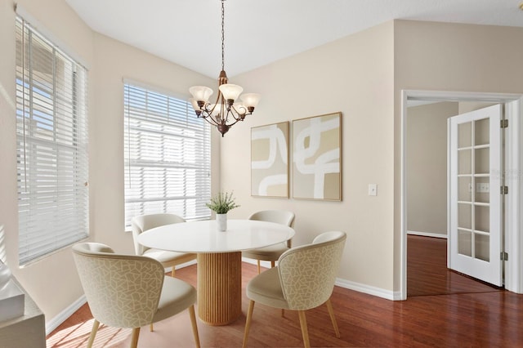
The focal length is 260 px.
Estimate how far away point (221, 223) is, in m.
2.252
